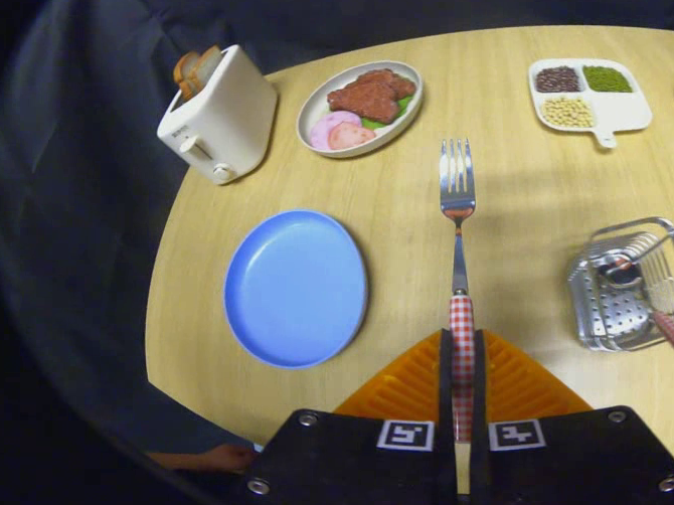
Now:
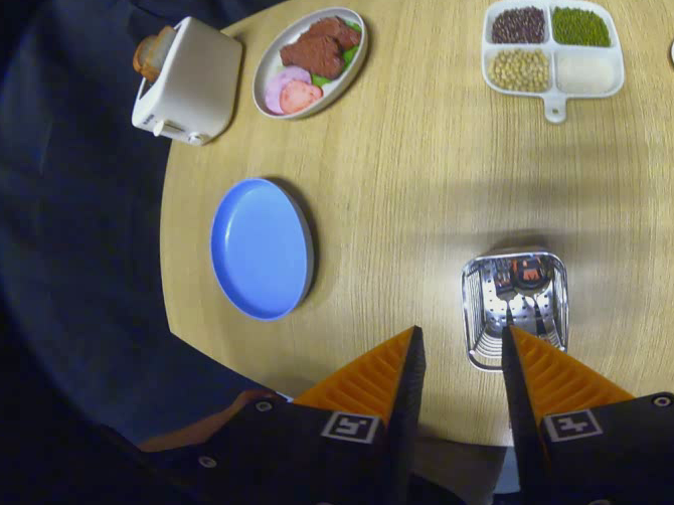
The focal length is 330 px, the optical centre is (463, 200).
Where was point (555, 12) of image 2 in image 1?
[584, 69]
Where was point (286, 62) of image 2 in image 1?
[333, 107]
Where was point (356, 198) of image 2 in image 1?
[419, 230]
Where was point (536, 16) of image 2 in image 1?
[570, 72]
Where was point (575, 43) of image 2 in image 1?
[607, 91]
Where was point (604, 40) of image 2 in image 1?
[627, 88]
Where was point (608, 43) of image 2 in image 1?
[630, 89]
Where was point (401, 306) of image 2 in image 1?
hidden
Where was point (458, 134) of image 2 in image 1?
[521, 167]
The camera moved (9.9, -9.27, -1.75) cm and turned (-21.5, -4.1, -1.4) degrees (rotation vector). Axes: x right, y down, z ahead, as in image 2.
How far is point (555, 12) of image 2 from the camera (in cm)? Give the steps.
Same point in image 1: (584, 69)
Lens distortion: too large to triangulate
Depth ≈ 30.9 cm
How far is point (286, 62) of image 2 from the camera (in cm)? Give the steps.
Same point in image 1: (333, 107)
Lens distortion: too large to triangulate
Depth ≈ 39.2 cm
